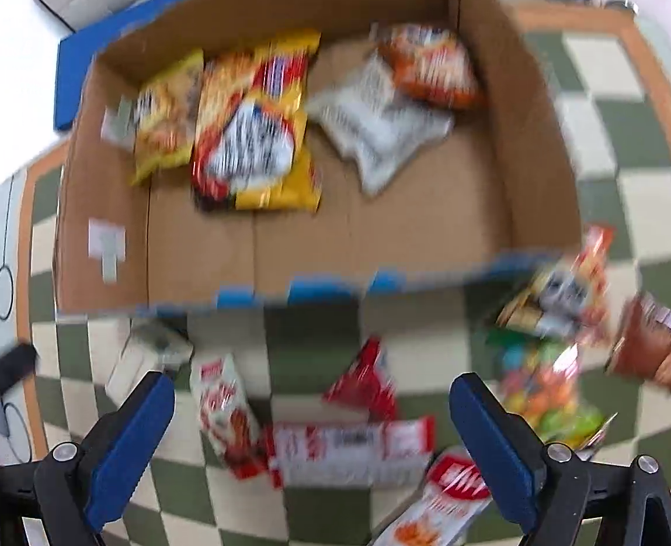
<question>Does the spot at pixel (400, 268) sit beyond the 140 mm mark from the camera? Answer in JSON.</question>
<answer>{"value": true}</answer>
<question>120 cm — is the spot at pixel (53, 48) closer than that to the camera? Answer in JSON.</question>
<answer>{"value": true}</answer>
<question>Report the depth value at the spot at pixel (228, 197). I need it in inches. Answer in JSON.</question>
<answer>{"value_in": 10.2}</answer>
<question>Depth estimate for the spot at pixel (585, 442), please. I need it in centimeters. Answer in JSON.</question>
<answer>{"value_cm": 19.7}</answer>
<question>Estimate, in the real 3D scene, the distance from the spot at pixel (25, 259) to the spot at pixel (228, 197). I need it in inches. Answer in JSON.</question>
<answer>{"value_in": 14.9}</answer>
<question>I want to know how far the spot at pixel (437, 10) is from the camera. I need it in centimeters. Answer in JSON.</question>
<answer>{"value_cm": 24.1}</answer>
